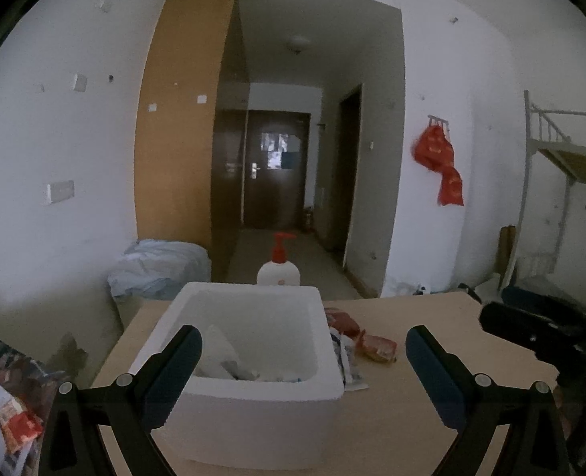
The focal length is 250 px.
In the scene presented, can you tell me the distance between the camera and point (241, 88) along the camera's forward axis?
2.529m

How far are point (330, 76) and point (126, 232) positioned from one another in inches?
130.97

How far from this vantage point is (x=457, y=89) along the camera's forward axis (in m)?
1.411

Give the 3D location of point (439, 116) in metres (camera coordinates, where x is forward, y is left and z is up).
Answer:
(1.468, -1.084, 0.946)

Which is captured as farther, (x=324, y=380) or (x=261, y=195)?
(x=261, y=195)

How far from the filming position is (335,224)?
302.0cm

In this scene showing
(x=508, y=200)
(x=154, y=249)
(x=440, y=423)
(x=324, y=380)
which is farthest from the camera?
(x=508, y=200)

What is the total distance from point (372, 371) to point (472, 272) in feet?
7.259

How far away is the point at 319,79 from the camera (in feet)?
10.657

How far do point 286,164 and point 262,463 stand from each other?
4.032m

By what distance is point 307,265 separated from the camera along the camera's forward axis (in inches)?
109.93

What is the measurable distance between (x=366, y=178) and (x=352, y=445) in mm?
2159

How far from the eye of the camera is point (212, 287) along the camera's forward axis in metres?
0.303

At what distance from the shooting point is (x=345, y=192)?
267.4 cm

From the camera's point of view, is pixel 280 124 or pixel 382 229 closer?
pixel 382 229

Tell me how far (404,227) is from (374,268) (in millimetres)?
444

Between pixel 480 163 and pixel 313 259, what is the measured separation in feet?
7.062

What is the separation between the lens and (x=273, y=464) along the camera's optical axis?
18.7cm

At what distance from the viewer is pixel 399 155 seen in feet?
5.179

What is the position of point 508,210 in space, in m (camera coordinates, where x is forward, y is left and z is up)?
(1.781, -2.160, 0.326)

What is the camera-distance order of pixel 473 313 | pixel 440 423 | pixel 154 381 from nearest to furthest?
1. pixel 154 381
2. pixel 440 423
3. pixel 473 313

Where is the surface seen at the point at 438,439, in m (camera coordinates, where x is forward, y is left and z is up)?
(0.210, -0.200, -0.276)

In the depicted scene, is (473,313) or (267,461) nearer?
(267,461)
